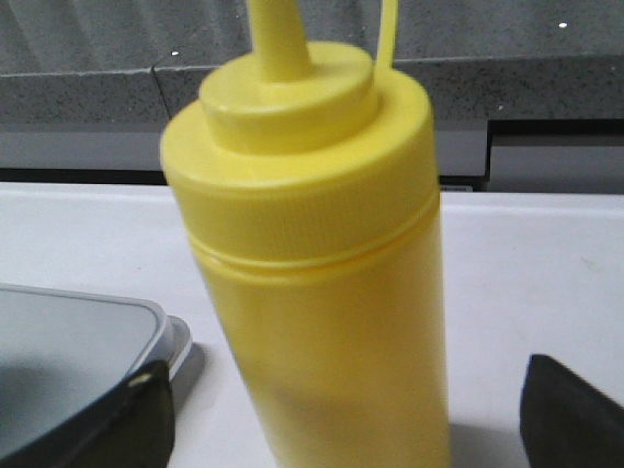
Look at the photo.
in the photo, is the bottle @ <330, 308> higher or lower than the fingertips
Higher

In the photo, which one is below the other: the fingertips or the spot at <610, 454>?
The spot at <610, 454>

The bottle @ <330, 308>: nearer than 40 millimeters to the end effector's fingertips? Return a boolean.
True

